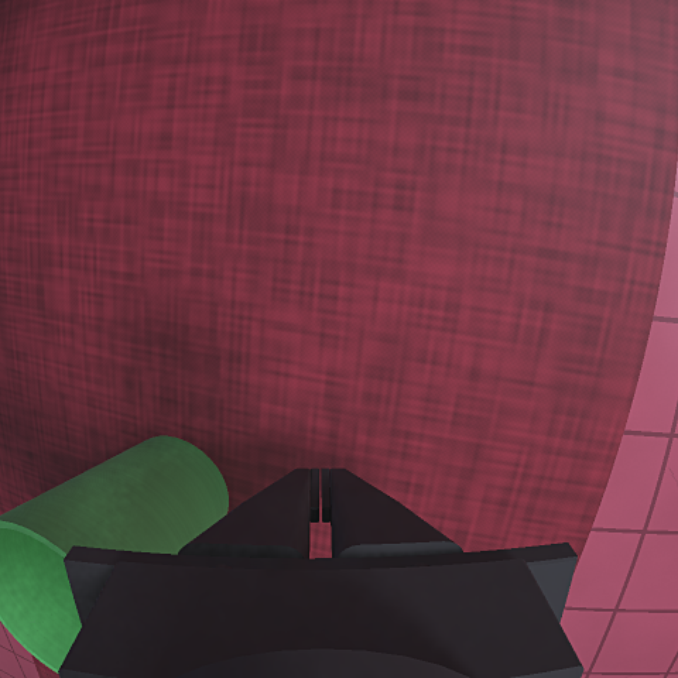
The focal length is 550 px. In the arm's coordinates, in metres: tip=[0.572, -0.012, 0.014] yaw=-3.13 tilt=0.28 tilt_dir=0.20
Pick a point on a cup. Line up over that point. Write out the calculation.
Cup: at (93, 513)
Spot straight below the gripper: (372, 381)
Offset right in the image ≈ -0.085 m
Offset up in the image ≈ -0.032 m
Image right, in the arm's axes = (cos(yaw), sin(yaw)) = (cos(-3.13), sin(-3.13)) = (-1.000, -0.012)
Image up, in the arm's axes = (-sin(yaw), cos(yaw)) = (0.012, -1.000)
Move = offset right × image right + offset up × image up = -0.085 × (-1.000, -0.012) + (-0.032) × (0.012, -1.000) = (0.085, 0.033) m
New position = tip + move = (0.572, -0.012) + (0.085, 0.033) = (0.657, 0.021) m
Distance to move = √(0.085² + 0.033²) = 0.091 m
Lined up to begin with (within 0.02 m)? 0.091 ≥ 0.02, so no
